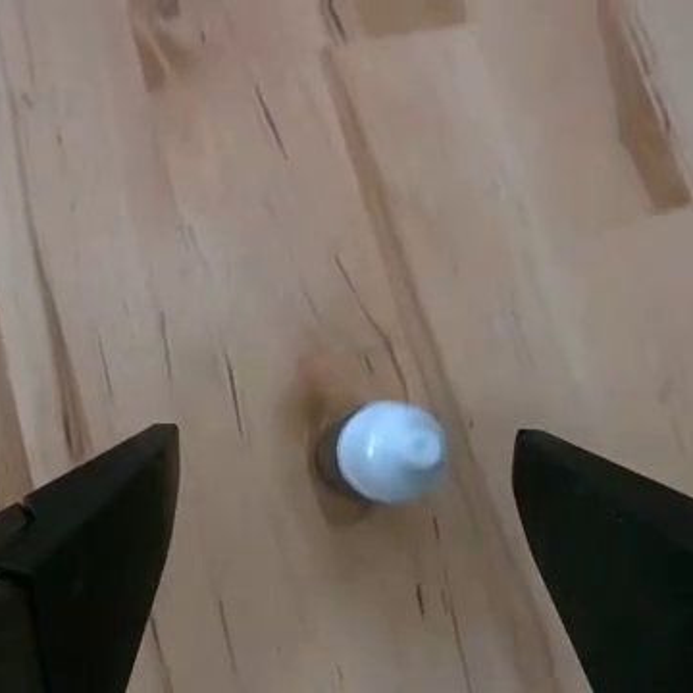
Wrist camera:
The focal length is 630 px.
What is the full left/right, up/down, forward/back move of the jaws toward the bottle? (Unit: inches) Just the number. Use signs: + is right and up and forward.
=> (+0.1, +0.2, -0.3)
